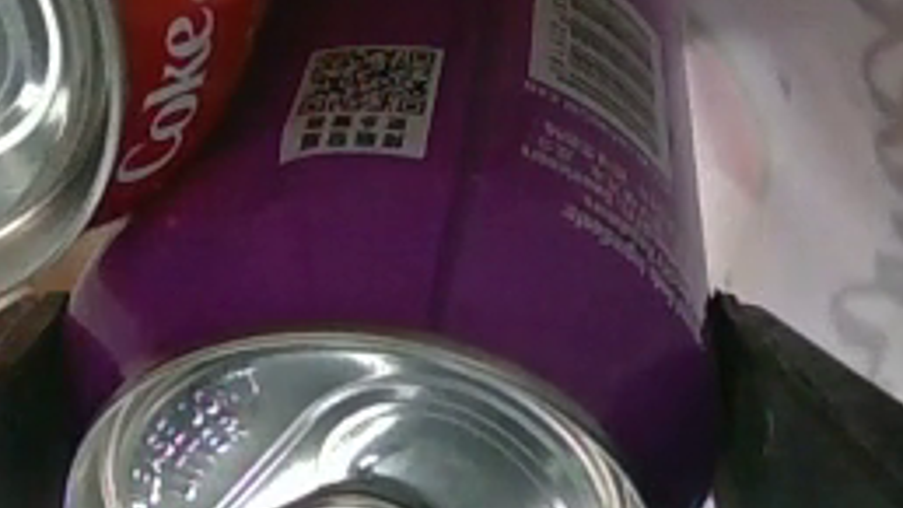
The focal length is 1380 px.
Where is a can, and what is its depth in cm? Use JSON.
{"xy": [393, 362], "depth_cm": 10.9}
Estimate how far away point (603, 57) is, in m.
0.142
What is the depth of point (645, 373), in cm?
11.8
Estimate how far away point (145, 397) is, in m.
0.113
